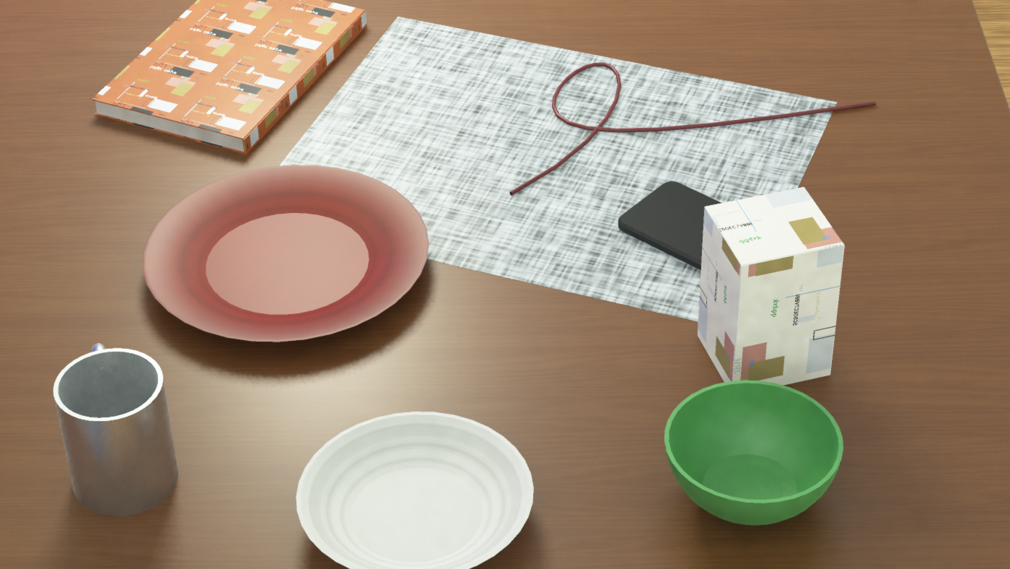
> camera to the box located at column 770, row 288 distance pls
1.44 meters
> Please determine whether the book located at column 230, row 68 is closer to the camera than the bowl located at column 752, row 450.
nope
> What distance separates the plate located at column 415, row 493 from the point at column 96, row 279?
0.35 meters
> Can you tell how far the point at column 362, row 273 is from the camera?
1.60 meters
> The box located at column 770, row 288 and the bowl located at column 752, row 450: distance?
0.11 meters
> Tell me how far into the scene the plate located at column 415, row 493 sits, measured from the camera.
1.42 meters
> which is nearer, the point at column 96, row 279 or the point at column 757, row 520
the point at column 757, row 520
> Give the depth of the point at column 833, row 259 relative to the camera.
1.44 meters
